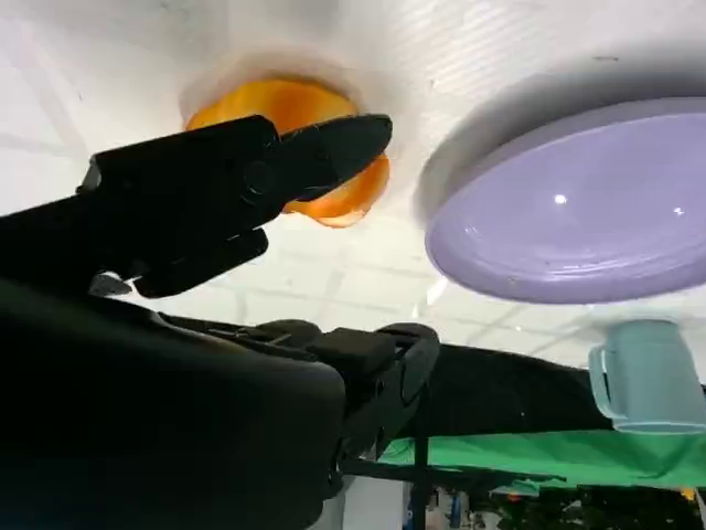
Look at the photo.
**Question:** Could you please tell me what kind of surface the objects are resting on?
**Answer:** A glossy white tabletop

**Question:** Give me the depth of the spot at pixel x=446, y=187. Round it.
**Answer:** 24 centimetres.

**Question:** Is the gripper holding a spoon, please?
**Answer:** No, it isn't.

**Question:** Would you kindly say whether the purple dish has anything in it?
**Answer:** The purple dish looks empty.

